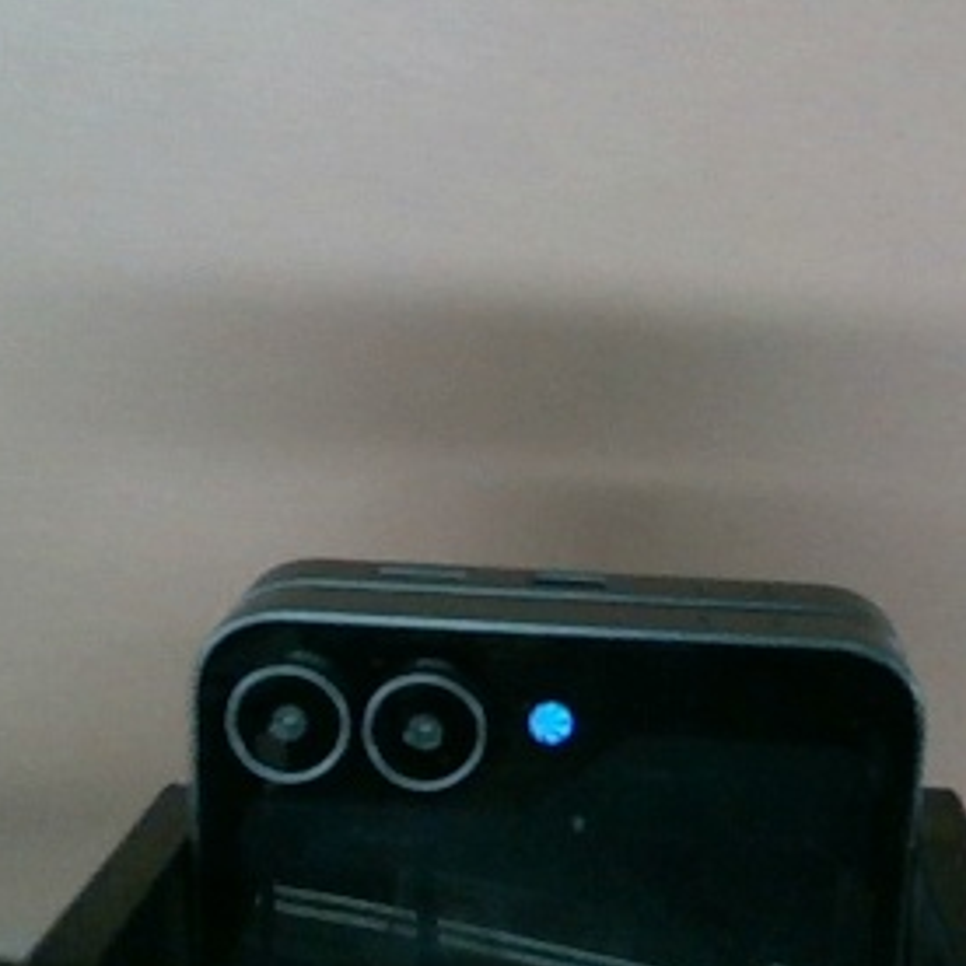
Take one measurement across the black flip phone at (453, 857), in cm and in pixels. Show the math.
Real size ≈ 6.8 cm
Edge pixels: (197, 857), (908, 857)
Size in pixels = 908 − 197 = 711 px
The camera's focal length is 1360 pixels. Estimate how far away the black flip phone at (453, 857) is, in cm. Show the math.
Distance from the camera = focal length × real size ÷ size in pixels = 1360 × 6.8 ÷ 711 = 13.0 cm
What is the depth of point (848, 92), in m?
0.27
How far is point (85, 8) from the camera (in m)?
0.25
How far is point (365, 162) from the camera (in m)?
0.26
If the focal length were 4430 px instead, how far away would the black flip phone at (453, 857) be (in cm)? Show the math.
Distance from the camera = focal length × real size ÷ size in pixels = 4430 × 6.8 ÷ 711 = 42.4 cm
